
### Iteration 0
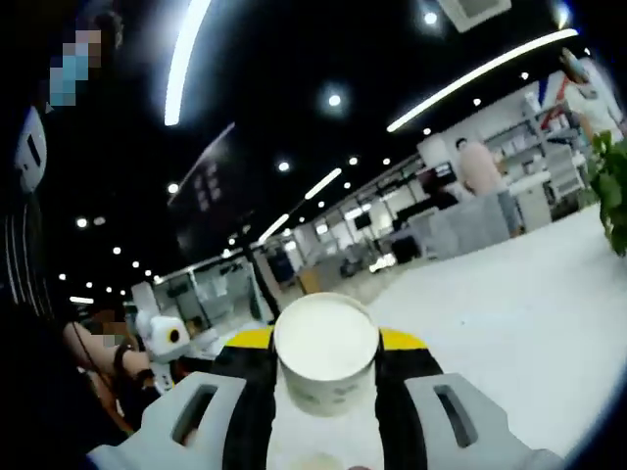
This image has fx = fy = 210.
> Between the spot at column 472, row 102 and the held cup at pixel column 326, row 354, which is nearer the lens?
The closer one is the held cup at pixel column 326, row 354.
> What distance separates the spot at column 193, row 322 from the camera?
Roughly 4.68 m from the viewpoint.
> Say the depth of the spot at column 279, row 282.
Roughly 5.81 m.

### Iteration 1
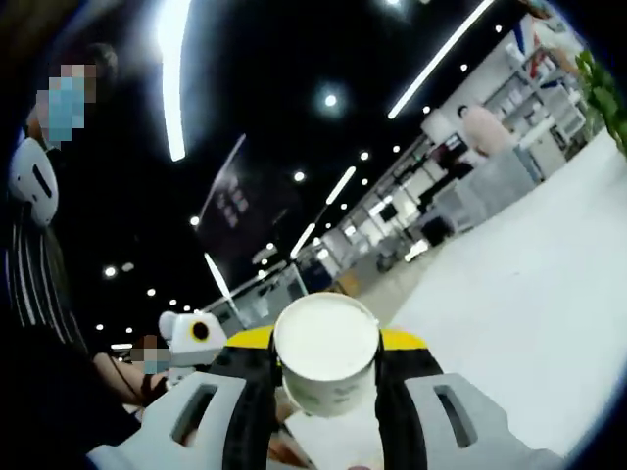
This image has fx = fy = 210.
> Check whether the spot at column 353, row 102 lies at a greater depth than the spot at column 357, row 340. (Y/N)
Y
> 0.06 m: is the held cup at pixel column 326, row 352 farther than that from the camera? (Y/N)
Y
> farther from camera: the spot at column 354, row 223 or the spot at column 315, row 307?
Farther: the spot at column 354, row 223
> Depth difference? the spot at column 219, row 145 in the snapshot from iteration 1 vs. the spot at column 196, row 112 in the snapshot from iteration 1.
The spot at column 219, row 145 in the snapshot from iteration 1 is farther by 0.60 m.
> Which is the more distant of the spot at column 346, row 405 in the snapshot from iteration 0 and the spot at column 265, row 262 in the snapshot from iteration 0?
The spot at column 265, row 262 in the snapshot from iteration 0 is more distant.
